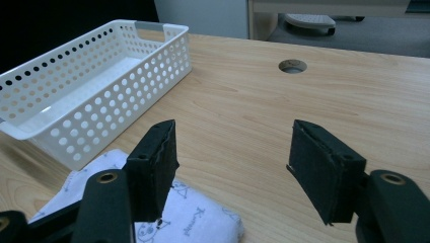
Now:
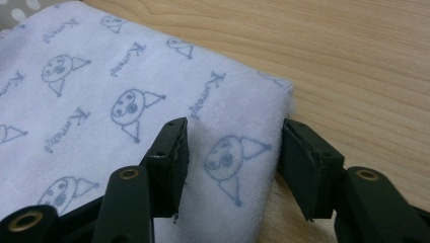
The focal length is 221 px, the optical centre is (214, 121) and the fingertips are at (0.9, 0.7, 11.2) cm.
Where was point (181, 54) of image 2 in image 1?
[180, 194]
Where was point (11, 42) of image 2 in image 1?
[78, 181]
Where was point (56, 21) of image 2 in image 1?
[105, 166]
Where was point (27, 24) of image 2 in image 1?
[88, 169]
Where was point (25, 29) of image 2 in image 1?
[87, 173]
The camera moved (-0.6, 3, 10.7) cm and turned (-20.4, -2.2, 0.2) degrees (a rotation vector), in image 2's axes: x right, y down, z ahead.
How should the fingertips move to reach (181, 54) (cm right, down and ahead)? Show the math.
Match in image 1: (180, 194)
Lens distortion: small
Corrected for the turn = (180, 194) rotated by (20.4, 2.2, -0.2) degrees = (190, 113)
Parallax in y = 113 - 54 = 59 px
Pixels from centre = 113 - 121 = -8 px
Depth = (focal length * move down - pixels from centre * move ahead) / parallax = (221 * 3 - (-8) * 10.7) / 59 = (663 - (-85.6)) / 59 = 748.6 / 59 = 12.7 cm
Right of the camera = (x - centre x) * depth / focal length = (181 - 214) * 12.7 / 221 = -1.9 cm
Down from the camera = (y - centre y) * depth / focal length = (54 - 121) * 12.7 / 221 = -3.9 cm
Offset = (right, down, depth) - fingertips = (-1.9, -3.9, 12.7) - (0.9, 0.7, 11.2) = (-2.8, -4.6, 1.5) cm
Between the fingers? no
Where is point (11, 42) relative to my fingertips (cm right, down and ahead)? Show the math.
Match in image 1: (78, 181)
Lens distortion: small
Corrected for the turn = (78, 181) rotated by (20.4, 2.2, -0.2) degrees = (93, 101)
Parallax in x = 93 - 11 = 82 px
Pixels from centre = 93 - 214 = -121 px
Depth = (focal length * move right - pixels from centre * move ahead) / parallax = (221 * (-0.6) - (-121) * 10.7) / 82 = (-132.6 - (-1294.7)) / 82 = 1162.1 / 82 = 14.2 cm
Right of the camera = (x - centre x) * depth / focal length = (11 - 214) * 14.2 / 221 = -13.0 cm
Down from the camera = (y - centre y) * depth / focal length = (42 - 121) * 14.2 / 221 = -5.1 cm
Offset = (right, down, depth) - fingertips = (-13.0, -5.1, 14.2) - (0.9, 0.7, 11.2) = (-13.9, -5.8, 3.0) cm
Between the fingers? no
